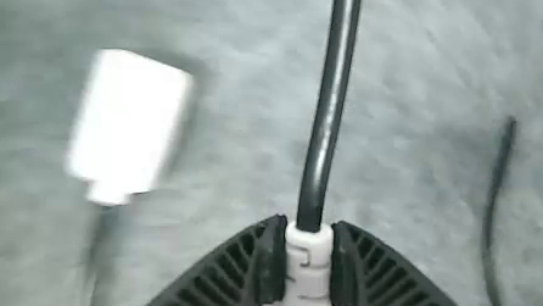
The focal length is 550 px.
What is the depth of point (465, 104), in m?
0.241
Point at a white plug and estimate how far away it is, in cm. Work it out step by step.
Position in the image: (132, 111)
Opposite edges: (100, 202), (148, 59)
Size in the image = sqrt((148 - 100)^2 + (202 - 59)^2) = 151 px
Real size: about 6.2 cm
Distance = focal length * real size / size in the image = 550 * 6.2 / 151 = 22.6 cm
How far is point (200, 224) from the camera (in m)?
0.230
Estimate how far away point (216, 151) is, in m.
0.231
